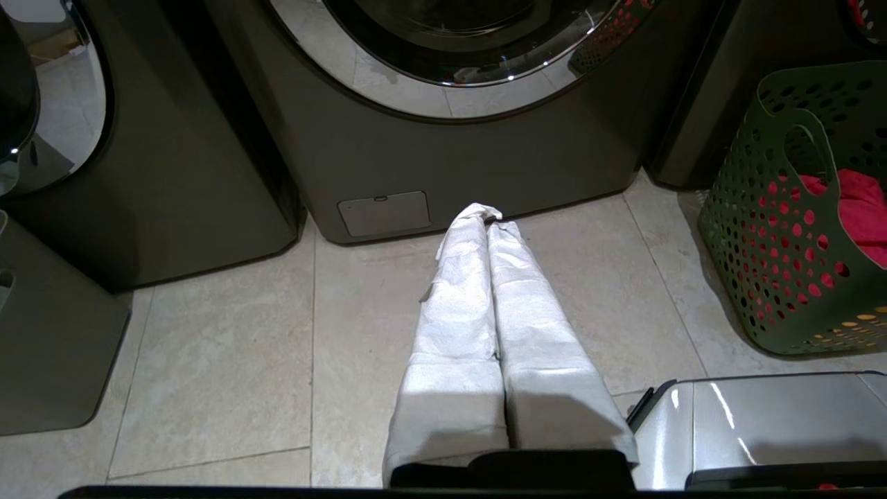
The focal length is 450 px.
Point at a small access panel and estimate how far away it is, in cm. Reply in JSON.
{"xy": [383, 213], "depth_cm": 85.0}
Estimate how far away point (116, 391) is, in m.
0.80
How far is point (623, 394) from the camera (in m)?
0.74
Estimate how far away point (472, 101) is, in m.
0.67
